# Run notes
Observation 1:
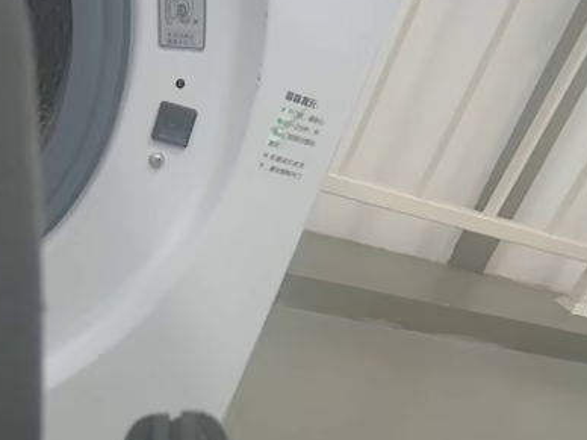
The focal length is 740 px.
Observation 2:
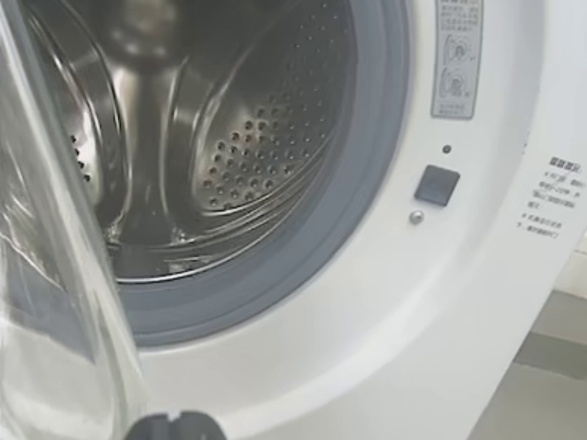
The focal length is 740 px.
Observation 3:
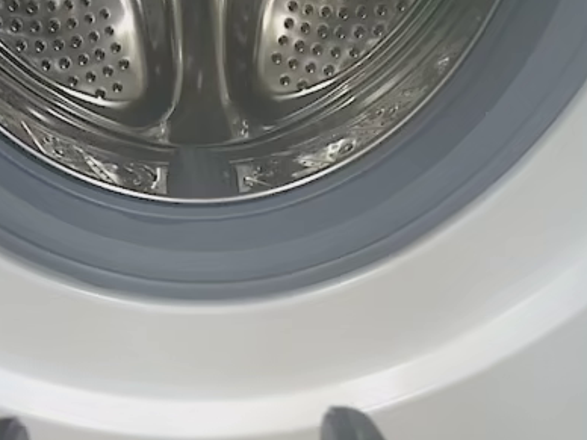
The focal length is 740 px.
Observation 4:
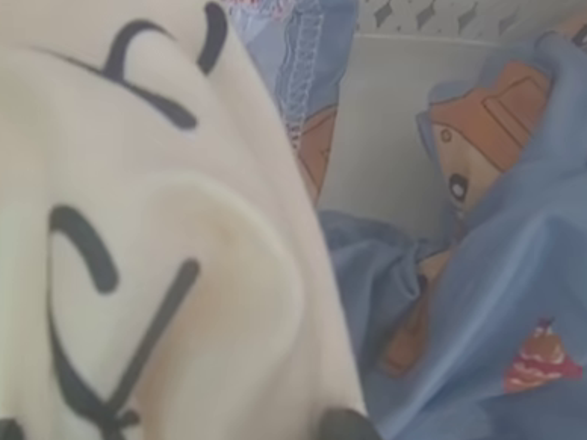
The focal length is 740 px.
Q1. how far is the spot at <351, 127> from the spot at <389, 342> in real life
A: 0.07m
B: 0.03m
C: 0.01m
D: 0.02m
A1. A

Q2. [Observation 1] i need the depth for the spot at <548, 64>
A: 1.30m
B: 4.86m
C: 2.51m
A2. A

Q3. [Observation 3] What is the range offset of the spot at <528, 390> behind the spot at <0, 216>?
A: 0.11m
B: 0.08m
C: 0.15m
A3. B

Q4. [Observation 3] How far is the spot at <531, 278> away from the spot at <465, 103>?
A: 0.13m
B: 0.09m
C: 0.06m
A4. B

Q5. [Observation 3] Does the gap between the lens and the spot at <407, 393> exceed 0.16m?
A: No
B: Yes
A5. B

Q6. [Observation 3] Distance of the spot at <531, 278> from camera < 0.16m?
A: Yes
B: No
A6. B

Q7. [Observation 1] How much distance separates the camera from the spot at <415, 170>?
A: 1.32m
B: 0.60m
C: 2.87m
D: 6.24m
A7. A

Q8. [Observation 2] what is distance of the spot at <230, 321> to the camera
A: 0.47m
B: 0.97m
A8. A

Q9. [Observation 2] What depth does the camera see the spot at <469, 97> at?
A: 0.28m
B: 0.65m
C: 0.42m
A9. C

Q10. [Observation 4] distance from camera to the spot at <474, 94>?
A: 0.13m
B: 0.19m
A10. B

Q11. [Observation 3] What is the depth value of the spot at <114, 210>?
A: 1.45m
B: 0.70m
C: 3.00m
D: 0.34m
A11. D

